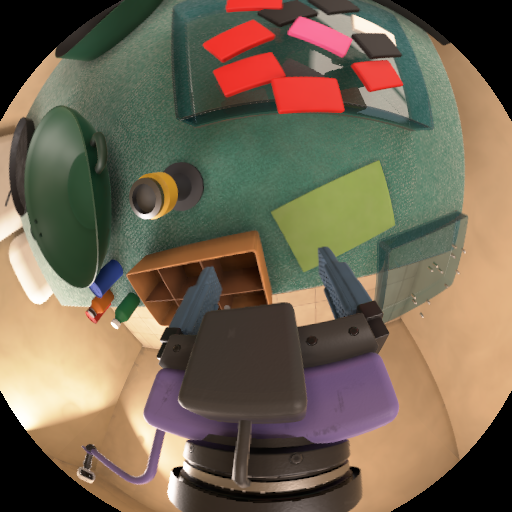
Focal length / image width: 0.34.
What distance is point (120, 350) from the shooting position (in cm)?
157.2

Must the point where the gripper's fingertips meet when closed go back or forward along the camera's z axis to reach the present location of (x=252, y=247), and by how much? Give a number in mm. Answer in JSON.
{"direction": "forward", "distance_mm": 120}

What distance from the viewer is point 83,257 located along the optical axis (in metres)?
0.323

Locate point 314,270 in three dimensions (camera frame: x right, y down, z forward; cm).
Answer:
(13.7, 3.4, 39.1)

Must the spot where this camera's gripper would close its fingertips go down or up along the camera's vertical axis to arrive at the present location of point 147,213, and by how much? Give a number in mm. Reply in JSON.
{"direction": "up", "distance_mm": 74}

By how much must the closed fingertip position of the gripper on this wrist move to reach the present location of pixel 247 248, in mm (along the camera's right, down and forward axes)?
(-23, -25, 120)

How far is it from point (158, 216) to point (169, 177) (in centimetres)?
6.0

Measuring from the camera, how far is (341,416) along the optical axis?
3.1 centimetres

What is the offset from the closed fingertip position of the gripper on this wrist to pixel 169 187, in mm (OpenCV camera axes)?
(-130, -108, 52)

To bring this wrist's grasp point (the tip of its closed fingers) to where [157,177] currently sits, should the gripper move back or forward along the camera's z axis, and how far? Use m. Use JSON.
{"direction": "forward", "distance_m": 0.039}

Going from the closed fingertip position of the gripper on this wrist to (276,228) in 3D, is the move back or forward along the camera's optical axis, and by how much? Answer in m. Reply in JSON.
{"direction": "forward", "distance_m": 0.189}

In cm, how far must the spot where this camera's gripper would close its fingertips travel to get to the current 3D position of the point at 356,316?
10.1

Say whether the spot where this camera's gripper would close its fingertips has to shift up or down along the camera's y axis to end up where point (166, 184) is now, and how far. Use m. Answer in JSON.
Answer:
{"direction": "up", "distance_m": 0.111}

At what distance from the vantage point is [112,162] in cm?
27.1

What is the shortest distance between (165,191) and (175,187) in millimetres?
24

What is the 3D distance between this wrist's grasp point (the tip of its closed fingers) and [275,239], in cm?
20.8

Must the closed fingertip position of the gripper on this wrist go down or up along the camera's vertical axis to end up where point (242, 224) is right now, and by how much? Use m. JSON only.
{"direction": "up", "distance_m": 0.076}

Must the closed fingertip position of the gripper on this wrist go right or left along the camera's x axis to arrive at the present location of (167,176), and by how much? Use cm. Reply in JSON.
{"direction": "left", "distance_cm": 13.9}

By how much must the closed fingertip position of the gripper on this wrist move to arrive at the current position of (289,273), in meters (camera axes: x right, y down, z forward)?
(0.068, 0.028, 0.240)

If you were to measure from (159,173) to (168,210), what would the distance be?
58 mm
